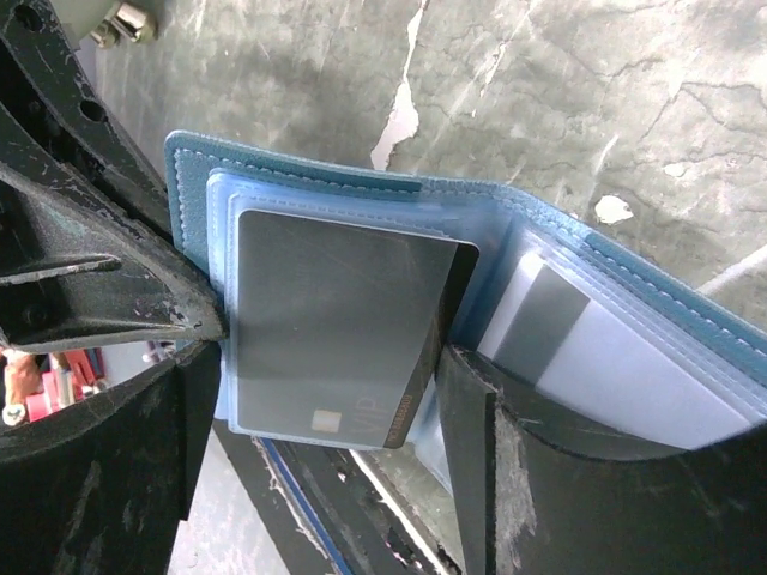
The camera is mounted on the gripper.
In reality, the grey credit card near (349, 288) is 2 inches wide.
